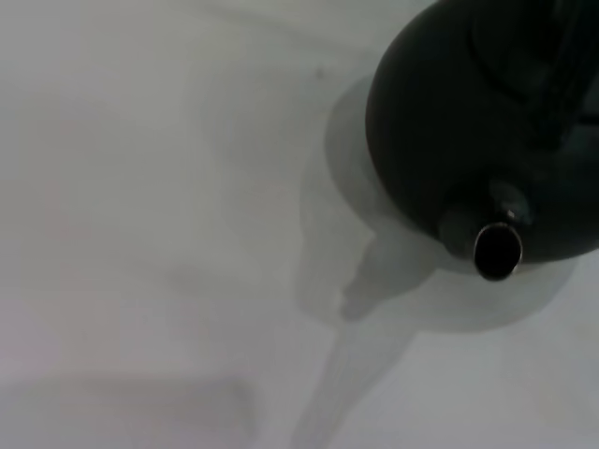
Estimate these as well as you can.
Give me the direct distance from the spot at pixel (x=137, y=196) to the spot at pixel (x=313, y=409). Answer in centimeters. Answer in JSON. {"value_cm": 12.2}
camera to the table at (x=141, y=235) distance pls
Answer in centimeters. Answer in JSON. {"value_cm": 25.5}
How far off is the spot at pixel (x=77, y=180) from whoever took this picture? Answer in centimeters. Answer in JSON. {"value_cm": 26.5}
Checking: how far is the table at (x=141, y=235) from the spot at pixel (x=537, y=364)? Answer in centimeters. Answer in JSON. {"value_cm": 17.8}
what's the real distance the spot at pixel (x=504, y=430) to the spot at pixel (x=481, y=311)
Answer in centimeters. Answer in JSON. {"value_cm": 4.9}
What is the depth value of the spot at pixel (x=537, y=364)? Answer in centimeters. Answer in JSON. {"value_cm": 23.9}
Tell me: the spot at pixel (x=137, y=196) or the spot at pixel (x=313, y=409), which is nearer the camera? Answer in JSON. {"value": "spot at pixel (x=313, y=409)"}
